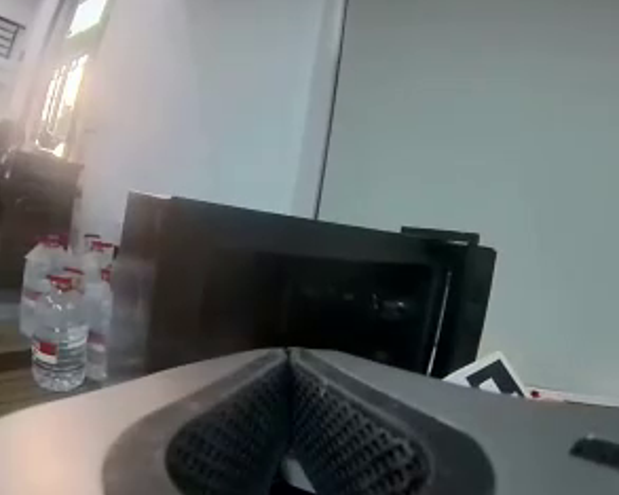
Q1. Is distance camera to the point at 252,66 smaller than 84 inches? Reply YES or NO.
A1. YES.

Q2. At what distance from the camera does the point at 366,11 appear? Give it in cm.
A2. ~157.7 centimetres.

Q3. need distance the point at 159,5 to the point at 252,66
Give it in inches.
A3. ~55.8 inches.

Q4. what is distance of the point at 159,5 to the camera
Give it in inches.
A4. ~81.0 inches.

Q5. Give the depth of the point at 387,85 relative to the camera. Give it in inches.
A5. ~60.9 inches.

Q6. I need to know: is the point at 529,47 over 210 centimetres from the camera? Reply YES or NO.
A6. NO.

